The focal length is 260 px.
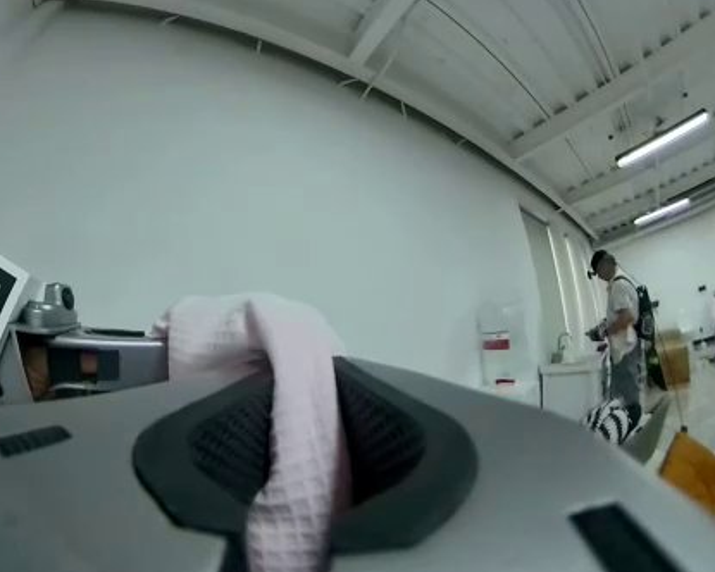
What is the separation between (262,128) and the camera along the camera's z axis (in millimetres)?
1051

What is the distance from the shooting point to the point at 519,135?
2.25 meters

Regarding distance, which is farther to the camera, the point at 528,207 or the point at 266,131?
the point at 528,207

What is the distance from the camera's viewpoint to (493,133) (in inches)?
87.88

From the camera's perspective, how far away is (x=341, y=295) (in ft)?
3.76

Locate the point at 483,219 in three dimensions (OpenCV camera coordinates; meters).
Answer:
(1.044, -0.508, 2.043)

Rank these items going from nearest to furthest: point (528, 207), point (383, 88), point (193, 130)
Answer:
point (193, 130), point (383, 88), point (528, 207)

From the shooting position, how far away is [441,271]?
1574 millimetres

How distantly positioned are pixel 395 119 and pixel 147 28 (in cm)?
176.9

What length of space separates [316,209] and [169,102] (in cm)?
87.2

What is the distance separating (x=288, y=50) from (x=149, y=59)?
918 mm

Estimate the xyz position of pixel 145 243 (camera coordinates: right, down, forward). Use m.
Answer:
(-0.730, -0.121, 0.711)

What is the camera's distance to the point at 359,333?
1.16 m

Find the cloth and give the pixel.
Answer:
[297,464]

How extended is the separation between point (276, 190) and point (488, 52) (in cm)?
182.9

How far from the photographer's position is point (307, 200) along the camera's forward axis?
1.13 m

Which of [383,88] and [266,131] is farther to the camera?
[383,88]

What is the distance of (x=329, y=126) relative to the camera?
51.15 inches
